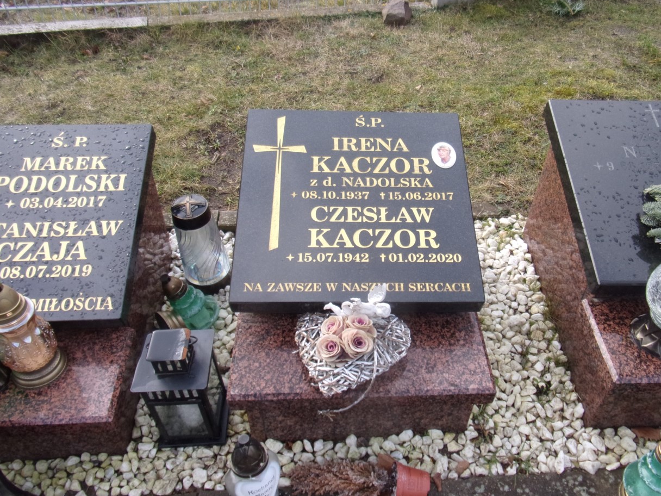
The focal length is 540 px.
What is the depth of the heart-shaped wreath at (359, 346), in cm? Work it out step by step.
Edge pixels: (305, 367), (403, 321)
Actual span ≈ 24.8 cm
Span in the image = √((403 − 305)² + (367 − 321)²) = 108 px
Distance from the camera = focal length × actual span / span in the image = 540 × 24.8 / 108 = 124.0 cm
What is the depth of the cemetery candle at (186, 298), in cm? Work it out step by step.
Edge pixels: (161, 281), (218, 314)
Actual span ≈ 19.2 cm
Span in the image = √((218 − 161)² + (314 − 281)²) = 66 px
Distance from the camera = focal length × actual span / span in the image = 540 × 19.2 / 66 = 157.1 cm
